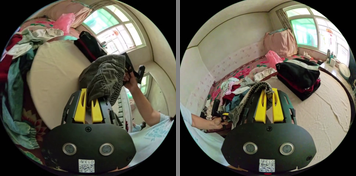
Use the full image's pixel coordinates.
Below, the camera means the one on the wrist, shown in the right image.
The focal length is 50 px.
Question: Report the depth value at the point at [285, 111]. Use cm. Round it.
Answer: 7 centimeters

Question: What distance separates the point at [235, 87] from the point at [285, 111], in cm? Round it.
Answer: 55 centimeters

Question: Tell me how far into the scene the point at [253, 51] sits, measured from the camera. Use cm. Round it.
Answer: 153 centimeters

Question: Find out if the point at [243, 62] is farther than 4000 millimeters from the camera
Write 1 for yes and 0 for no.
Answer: 0

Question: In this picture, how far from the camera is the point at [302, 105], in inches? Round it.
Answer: 11 inches

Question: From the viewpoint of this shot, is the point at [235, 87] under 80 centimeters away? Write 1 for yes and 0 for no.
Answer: 1

